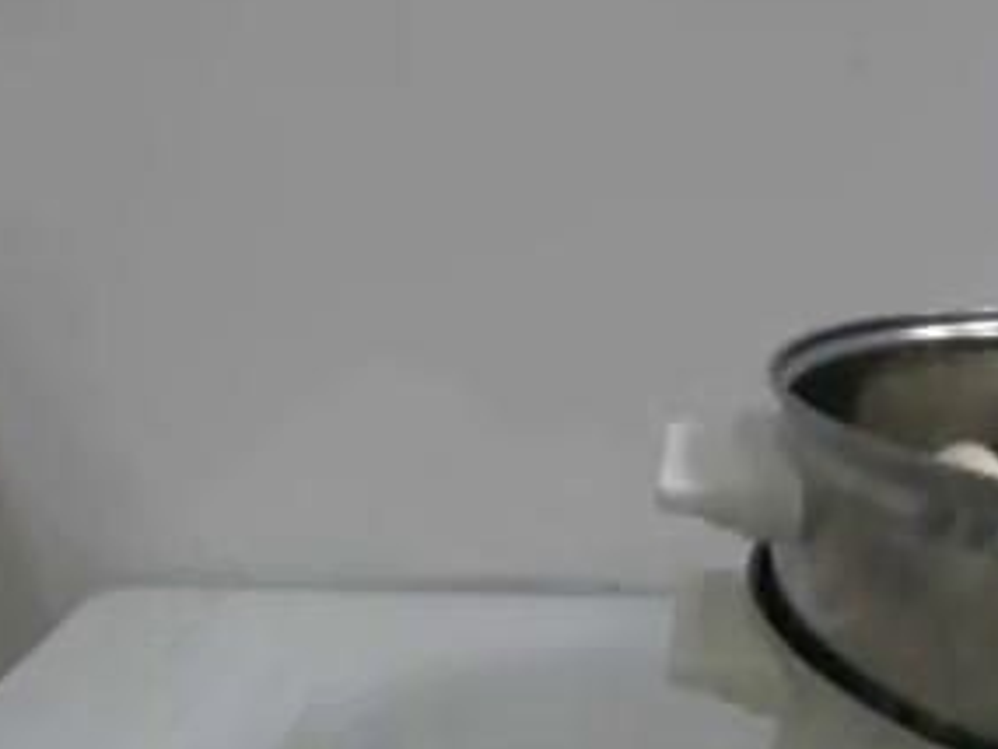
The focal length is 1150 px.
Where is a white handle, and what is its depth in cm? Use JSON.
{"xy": [726, 481], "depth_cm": 34.7}
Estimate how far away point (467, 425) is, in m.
0.715
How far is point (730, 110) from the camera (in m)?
0.649
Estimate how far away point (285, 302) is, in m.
0.695
